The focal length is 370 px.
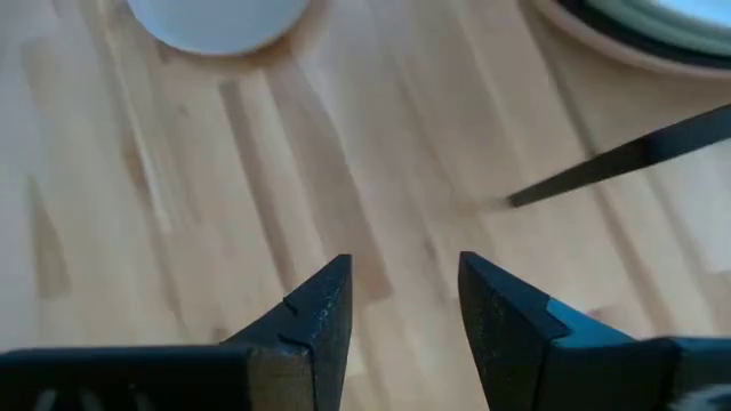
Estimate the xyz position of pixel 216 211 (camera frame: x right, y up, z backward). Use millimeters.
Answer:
(-136, -5, -324)

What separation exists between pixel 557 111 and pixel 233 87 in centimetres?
28.4

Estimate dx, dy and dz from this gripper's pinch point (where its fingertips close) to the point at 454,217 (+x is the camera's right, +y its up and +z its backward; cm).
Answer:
(5.7, 0.9, -19.7)

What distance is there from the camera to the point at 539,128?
30.7cm

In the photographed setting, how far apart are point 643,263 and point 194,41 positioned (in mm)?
429

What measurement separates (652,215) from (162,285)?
0.412 meters

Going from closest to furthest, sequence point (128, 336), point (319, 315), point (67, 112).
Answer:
point (319, 315) < point (128, 336) < point (67, 112)

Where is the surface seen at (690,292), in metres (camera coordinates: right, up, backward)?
(0.247, -0.068, -0.284)

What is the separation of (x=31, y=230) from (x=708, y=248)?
579mm

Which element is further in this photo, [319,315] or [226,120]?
[226,120]

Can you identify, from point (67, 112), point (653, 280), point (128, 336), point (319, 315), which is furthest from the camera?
point (67, 112)

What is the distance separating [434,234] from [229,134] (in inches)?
7.93

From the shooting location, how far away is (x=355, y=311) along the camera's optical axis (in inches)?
12.01

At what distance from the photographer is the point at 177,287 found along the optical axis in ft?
1.050

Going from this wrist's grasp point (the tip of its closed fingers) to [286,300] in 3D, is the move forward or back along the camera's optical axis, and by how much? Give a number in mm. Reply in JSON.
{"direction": "back", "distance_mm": 35}

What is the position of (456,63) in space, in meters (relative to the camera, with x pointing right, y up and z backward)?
(0.073, 0.123, -0.319)

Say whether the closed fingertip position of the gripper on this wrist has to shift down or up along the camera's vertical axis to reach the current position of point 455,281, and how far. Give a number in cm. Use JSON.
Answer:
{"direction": "down", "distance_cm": 4.3}

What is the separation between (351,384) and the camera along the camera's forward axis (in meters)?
0.299

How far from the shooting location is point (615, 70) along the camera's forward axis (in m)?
0.306

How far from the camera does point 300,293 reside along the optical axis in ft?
0.253

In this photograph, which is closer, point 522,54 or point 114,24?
point 522,54

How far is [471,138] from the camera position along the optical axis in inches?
12.26

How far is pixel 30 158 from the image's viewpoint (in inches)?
13.57

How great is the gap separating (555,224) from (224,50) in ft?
1.052

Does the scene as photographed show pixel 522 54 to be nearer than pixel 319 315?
No

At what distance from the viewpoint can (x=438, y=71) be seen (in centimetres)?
32.0

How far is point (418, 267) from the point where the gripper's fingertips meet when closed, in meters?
0.200
